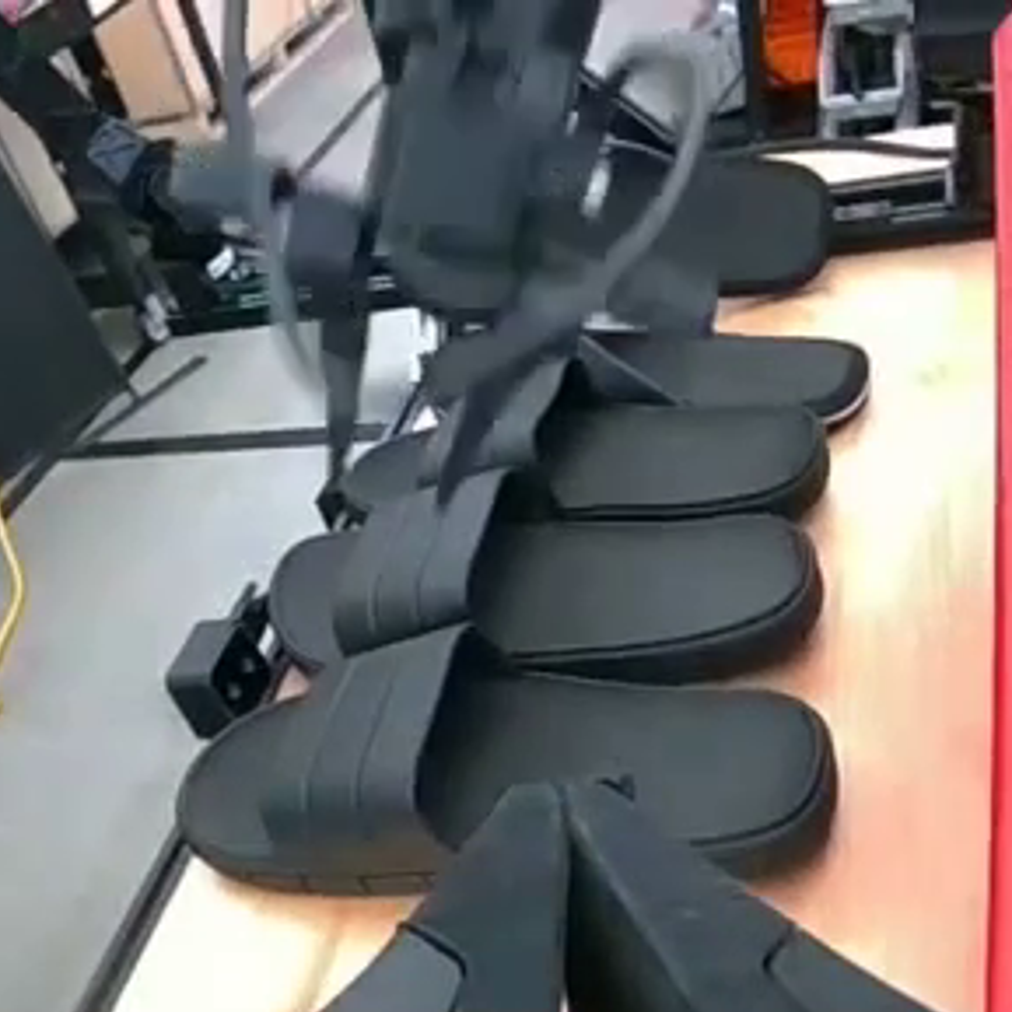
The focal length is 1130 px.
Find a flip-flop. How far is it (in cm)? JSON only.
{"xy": [341, 789], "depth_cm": 45.6}
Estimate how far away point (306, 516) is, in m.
2.229
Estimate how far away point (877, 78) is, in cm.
209.1
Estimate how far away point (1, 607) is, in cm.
231.4
